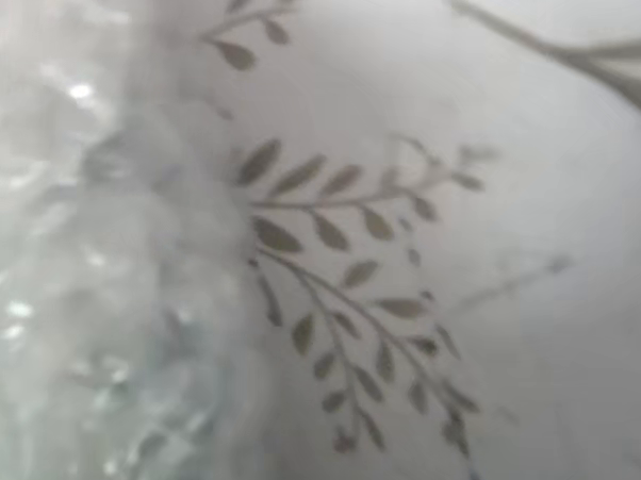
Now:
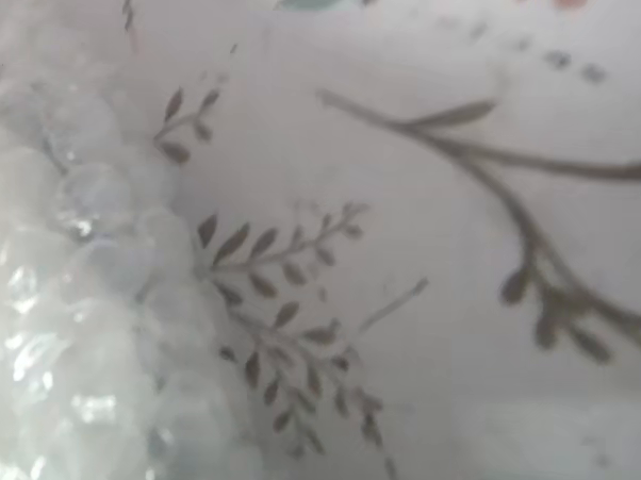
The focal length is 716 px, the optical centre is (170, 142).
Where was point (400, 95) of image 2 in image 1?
[570, 12]
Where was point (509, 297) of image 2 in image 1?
out of view
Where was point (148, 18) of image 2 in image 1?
out of view
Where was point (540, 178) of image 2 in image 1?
out of view
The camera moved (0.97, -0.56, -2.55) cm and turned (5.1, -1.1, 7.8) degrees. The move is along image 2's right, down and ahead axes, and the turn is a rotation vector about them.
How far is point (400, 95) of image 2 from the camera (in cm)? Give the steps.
In image 1: (570, 12)
Lens distortion: small, but non-square pixels can throw off triangulation
Estimated depth ≈ 10.2 cm
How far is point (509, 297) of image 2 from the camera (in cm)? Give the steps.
In image 1: out of view, so can't triangulate
Estimated depth ≈ 9.2 cm
